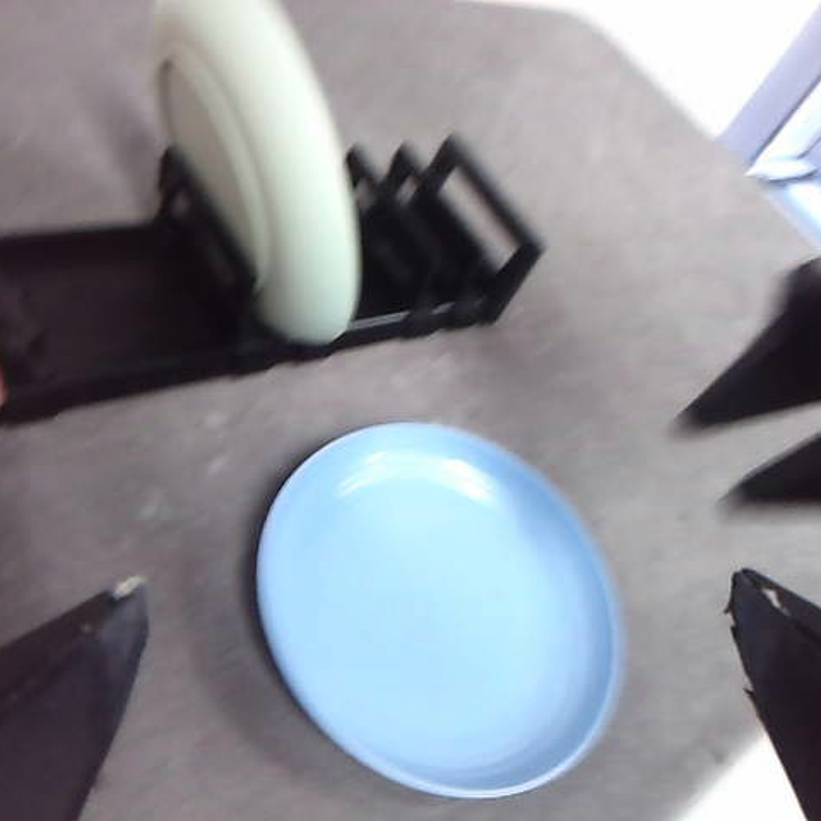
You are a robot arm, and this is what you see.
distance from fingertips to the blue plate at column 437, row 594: 11.9 inches.
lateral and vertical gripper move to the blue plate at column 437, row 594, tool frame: 0.1 inches to the left, 6.6 inches down.
